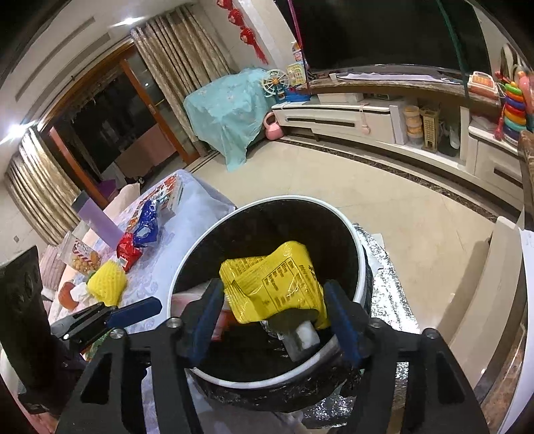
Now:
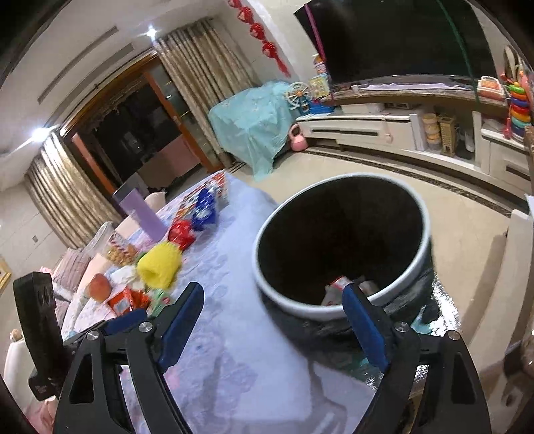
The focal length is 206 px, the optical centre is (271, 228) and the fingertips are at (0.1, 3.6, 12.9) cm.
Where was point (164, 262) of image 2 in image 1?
[108, 284]
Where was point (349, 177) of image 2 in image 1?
[283, 199]
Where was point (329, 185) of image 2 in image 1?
[262, 207]
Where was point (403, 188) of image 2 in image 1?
[337, 216]
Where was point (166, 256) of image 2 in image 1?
[110, 278]
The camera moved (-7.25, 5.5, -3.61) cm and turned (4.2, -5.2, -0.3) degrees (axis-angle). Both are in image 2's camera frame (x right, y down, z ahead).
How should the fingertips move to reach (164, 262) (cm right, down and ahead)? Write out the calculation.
In image 1: (108, 284)
Lens distortion: too large to triangulate
Depth by eye ~ 31.2 cm
Right of the camera ~ -18.3 cm
Down from the camera ~ 5.8 cm
Offset = (right, down, depth) - fingertips = (-18.3, 5.8, 31.2) - (0.1, 3.6, 12.9) = (-18.4, 2.2, 18.3) cm
Would the fingertips close on that exact spot? no
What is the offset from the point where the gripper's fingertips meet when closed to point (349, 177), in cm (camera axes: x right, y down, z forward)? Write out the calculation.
In image 1: (283, 199)
Lens distortion: too large to triangulate
Depth by eye ~ 26.2 cm
Right of the camera ~ 10.7 cm
Down from the camera ~ -7.1 cm
Offset = (right, down, depth) - fingertips = (10.7, -7.1, 26.2) - (0.1, 3.6, 12.9) = (10.6, -10.7, 13.3) cm
Would the fingertips close on that exact spot? no
